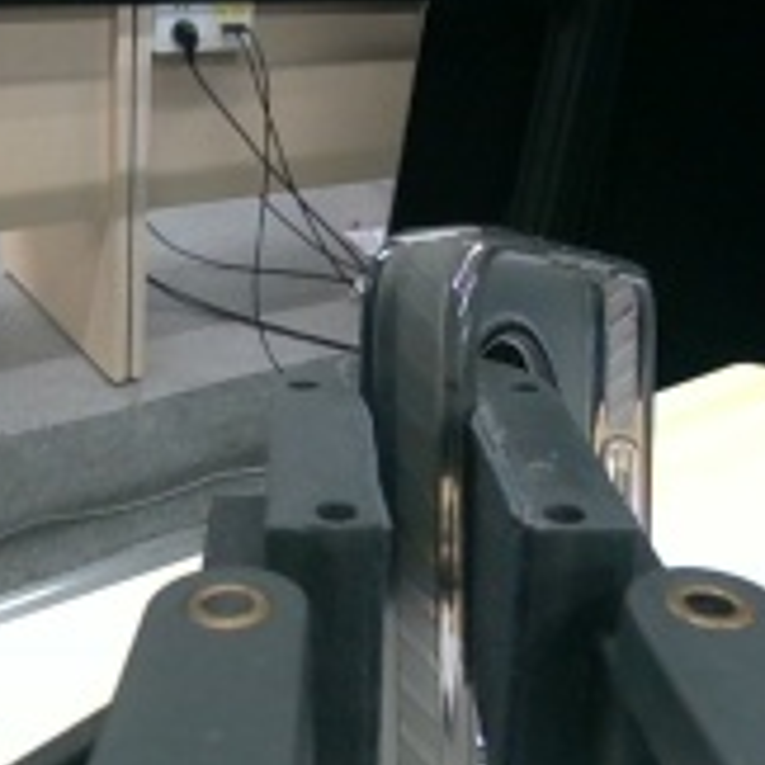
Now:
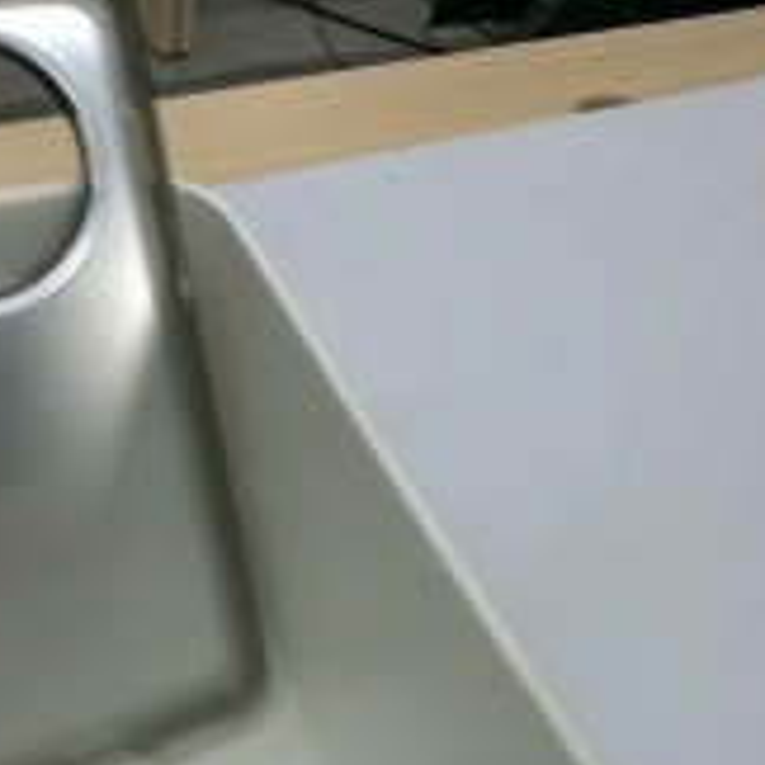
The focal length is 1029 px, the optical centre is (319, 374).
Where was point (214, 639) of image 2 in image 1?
out of view
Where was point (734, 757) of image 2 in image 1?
out of view
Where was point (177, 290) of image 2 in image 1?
out of view
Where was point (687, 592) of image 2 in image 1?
out of view
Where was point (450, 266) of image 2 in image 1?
hidden
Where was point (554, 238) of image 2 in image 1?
hidden
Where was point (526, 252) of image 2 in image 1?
hidden
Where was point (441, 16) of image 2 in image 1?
hidden
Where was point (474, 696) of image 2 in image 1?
out of view
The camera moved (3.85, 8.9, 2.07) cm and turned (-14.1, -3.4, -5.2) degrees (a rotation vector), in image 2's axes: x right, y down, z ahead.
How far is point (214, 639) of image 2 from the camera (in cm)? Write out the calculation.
In image 1: out of view, so can't triangulate
Depth by eye ~ 23.5 cm
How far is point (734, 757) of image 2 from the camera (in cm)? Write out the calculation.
In image 1: out of view, so can't triangulate
Depth by eye ~ 25.0 cm
